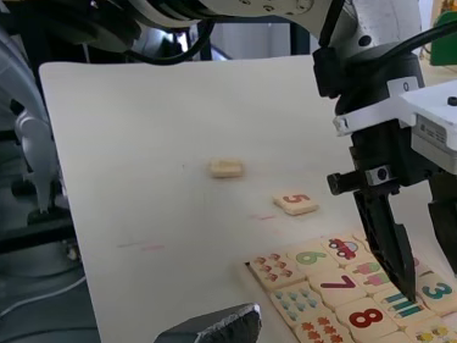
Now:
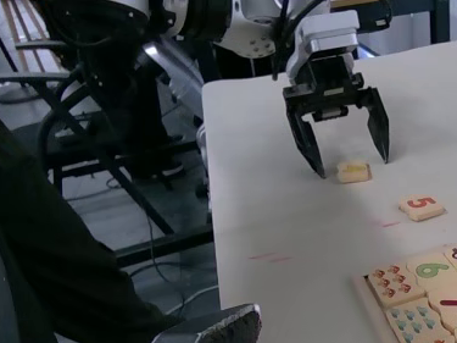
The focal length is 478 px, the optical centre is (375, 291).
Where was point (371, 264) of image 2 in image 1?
[251, 252]
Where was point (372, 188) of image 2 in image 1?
[246, 184]
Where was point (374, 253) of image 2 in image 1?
[254, 242]
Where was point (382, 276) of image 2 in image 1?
[263, 263]
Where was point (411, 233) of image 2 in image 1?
[288, 226]
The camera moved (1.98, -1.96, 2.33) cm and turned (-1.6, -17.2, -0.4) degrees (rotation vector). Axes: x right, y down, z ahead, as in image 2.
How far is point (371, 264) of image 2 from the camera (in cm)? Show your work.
In image 1: (251, 252)
Lens distortion: small
With the camera's turn undone = (251, 252) rotated by (1.6, 17.2, 0.4) degrees = (397, 240)
Shift in x = 397 − 371 = 26 px
Pixels from centre = 397 − 375 = 22 px
Depth = (focal length × move right − pixels from centre × move ahead) / shift = (478 × 1.98 − 22 × 2.33) / 26 = (946.44 − 51.26) / 26 = 895.18 / 26 = 34.4 cm
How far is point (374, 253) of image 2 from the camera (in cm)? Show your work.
In image 1: (254, 242)
Lens distortion: small
With the camera's turn undone = (254, 242) rotated by (1.6, 17.2, 0.4) degrees = (400, 230)
Shift in x = 400 − 374 = 26 px
Pixels from centre = 400 − 375 = 25 px
Depth = (focal length × move right − pixels from centre × move ahead) / shift = (478 × 1.98 − 25 × 2.33) / 26 = (946.44 − 58.25) / 26 = 888.19 / 26 = 34.2 cm
